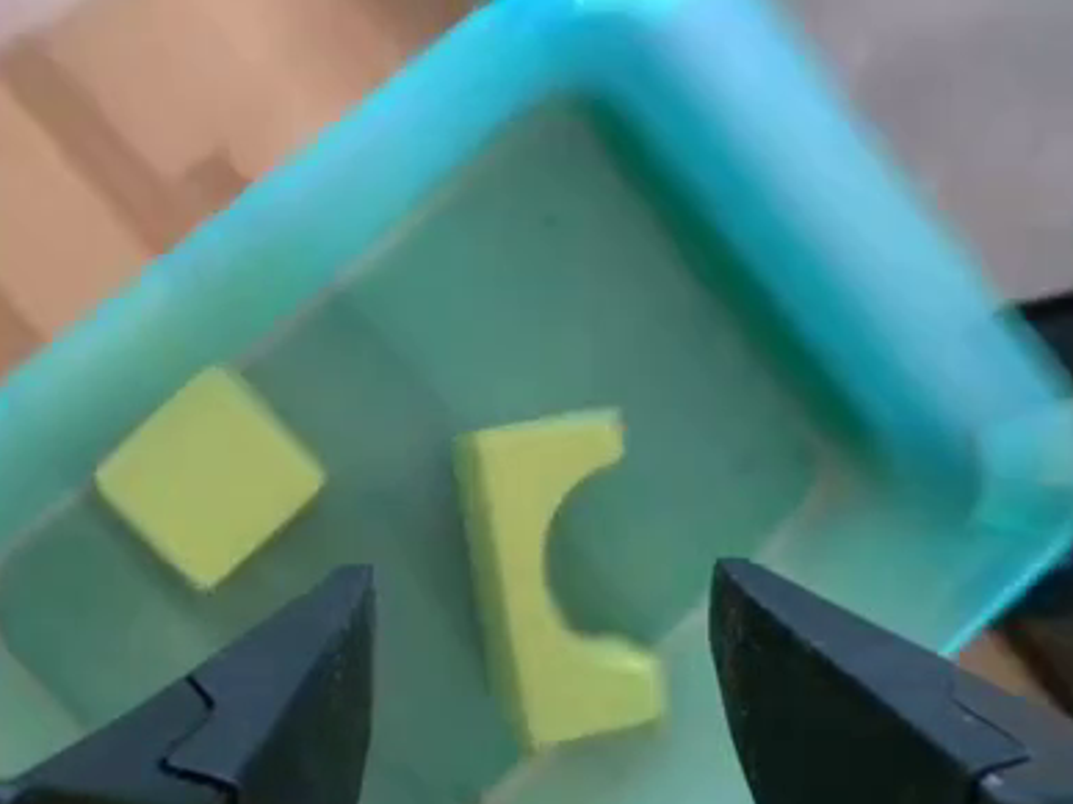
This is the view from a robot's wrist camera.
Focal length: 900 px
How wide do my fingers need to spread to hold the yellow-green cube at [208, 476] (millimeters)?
My estimate is 32 millimeters.
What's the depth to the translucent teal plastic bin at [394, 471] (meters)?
It's 0.201 meters away.
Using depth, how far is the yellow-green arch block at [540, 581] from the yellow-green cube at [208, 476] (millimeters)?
approx 65 millimeters
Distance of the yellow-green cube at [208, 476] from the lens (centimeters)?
That's 16.1 centimeters.
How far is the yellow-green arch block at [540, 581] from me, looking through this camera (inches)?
The yellow-green arch block at [540, 581] sits about 6.8 inches away.
